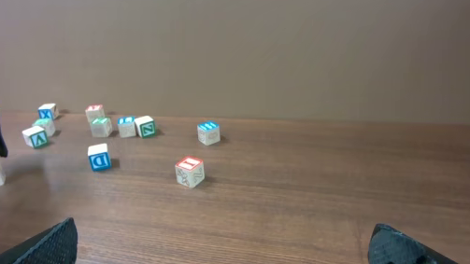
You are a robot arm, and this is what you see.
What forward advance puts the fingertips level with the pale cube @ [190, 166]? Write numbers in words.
twelve inches
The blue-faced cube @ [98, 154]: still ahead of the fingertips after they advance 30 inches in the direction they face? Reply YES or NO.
NO
